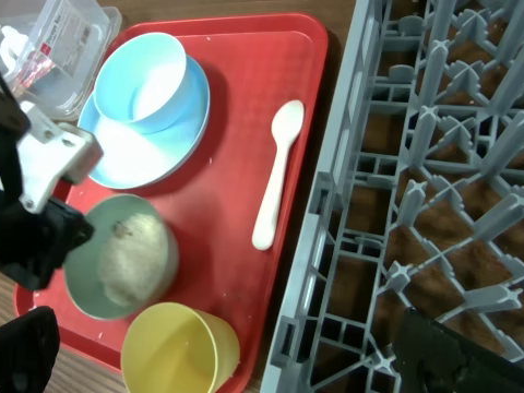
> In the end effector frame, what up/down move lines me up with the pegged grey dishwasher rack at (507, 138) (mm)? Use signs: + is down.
-11
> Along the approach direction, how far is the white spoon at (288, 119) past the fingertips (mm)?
283
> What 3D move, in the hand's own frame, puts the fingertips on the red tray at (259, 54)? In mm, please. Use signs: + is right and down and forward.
(35, -51, 362)
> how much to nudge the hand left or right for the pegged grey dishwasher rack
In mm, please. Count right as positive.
179
